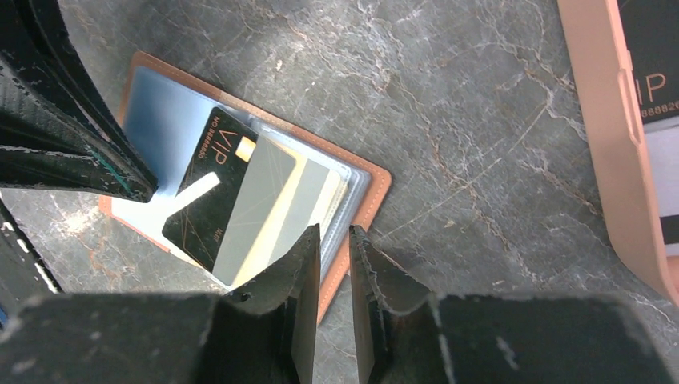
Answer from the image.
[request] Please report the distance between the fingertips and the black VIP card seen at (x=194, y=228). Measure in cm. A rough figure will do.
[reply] 9 centimetres
